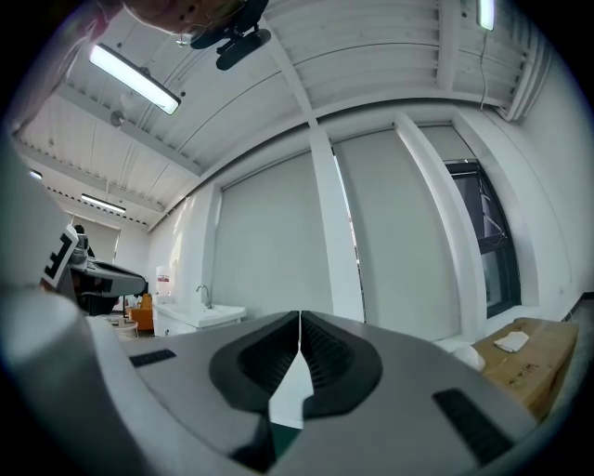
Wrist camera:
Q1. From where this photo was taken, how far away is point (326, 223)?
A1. It's 109.2 cm away.

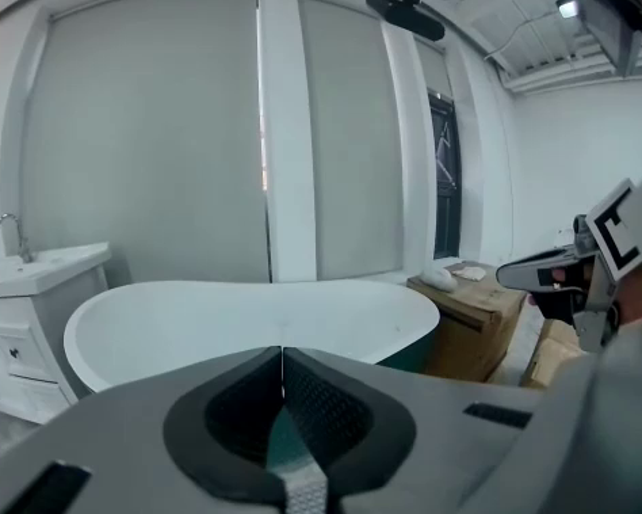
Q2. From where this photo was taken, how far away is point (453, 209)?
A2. It's 196.2 cm away.

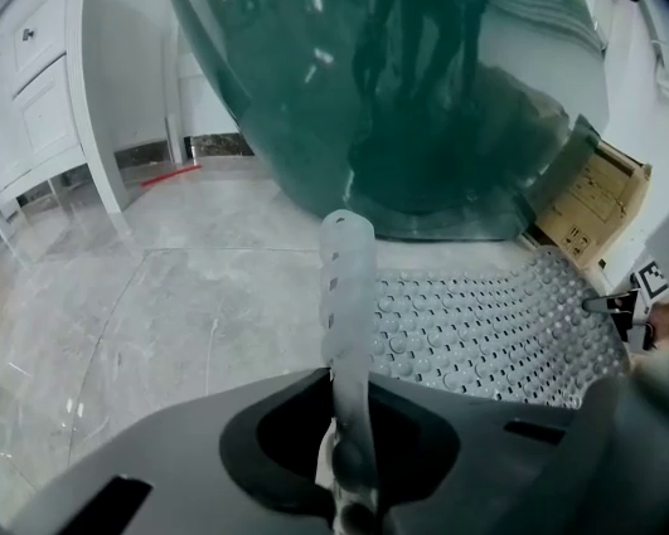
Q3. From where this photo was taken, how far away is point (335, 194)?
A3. It's 30.8 cm away.

